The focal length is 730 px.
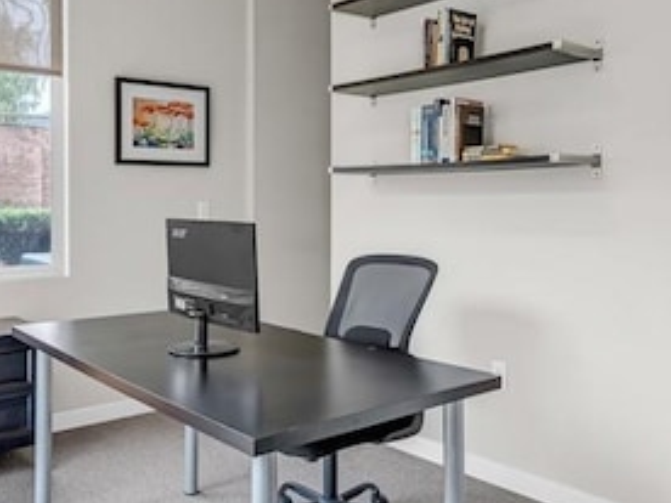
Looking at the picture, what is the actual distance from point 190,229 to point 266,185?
236 cm

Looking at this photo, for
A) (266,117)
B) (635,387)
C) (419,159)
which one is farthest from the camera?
(266,117)

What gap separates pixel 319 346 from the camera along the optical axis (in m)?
2.36

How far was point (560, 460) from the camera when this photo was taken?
294cm

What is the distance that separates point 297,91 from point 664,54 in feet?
8.69

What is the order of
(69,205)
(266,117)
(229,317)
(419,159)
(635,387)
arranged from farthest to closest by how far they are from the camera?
(266,117), (69,205), (419,159), (635,387), (229,317)

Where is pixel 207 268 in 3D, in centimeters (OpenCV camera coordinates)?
(-38, 5, 219)

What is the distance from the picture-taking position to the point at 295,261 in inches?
190

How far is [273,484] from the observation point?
1.53 m

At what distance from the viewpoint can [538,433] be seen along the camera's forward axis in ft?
9.87

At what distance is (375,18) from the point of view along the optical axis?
355 centimetres

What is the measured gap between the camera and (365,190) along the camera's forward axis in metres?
3.68

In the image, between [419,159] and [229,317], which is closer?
[229,317]

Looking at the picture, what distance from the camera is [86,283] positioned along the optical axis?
392 cm

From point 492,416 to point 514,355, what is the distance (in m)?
0.29

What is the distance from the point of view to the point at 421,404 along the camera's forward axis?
1.74 metres

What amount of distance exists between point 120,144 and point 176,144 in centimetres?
35

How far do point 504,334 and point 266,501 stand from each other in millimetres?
1833

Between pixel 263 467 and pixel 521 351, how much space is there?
71.4 inches

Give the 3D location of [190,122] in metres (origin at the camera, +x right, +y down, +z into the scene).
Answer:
(-0.86, -0.77, 4.26)

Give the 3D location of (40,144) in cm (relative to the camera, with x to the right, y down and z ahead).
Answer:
(-155, -57, 377)

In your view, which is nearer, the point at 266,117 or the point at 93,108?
the point at 93,108
